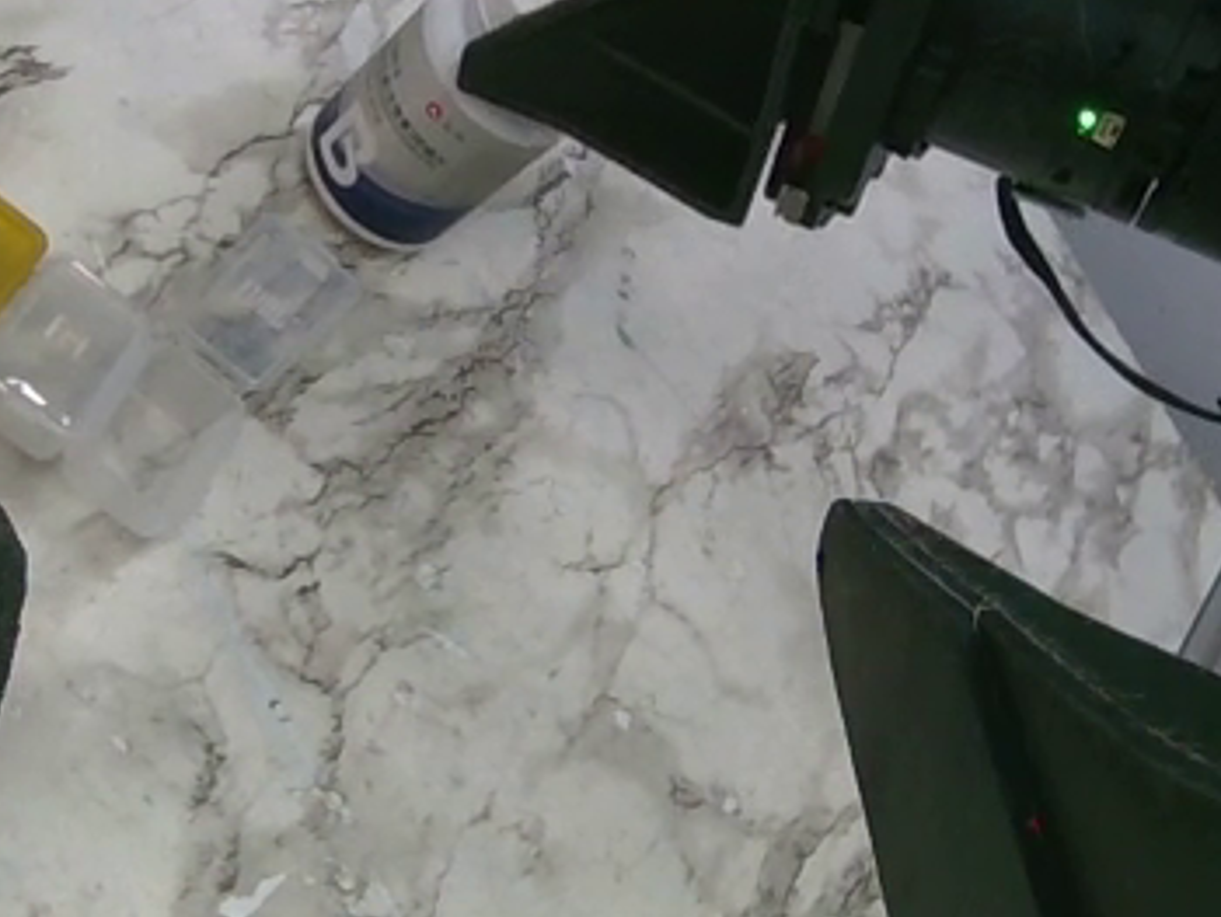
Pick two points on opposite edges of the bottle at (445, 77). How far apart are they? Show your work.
True span ≈ 5.0 cm
Opposite edges: (398, 30), (531, 163)
Apparent span = √((531 - 398)² + (163 - 30)²) = 188 px
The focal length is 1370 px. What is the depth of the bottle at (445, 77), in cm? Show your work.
Distance from the camera = focal length · true span / apparent span = 1370 · 5.0 / 188 = 36.4 cm
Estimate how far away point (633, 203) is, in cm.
49.4
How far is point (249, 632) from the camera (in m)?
0.320
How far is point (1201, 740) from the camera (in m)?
0.081
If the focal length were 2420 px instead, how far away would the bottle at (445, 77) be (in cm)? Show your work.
Distance from the camera = focal length · true span / apparent span = 2420 · 5.0 / 188 = 64.4 cm
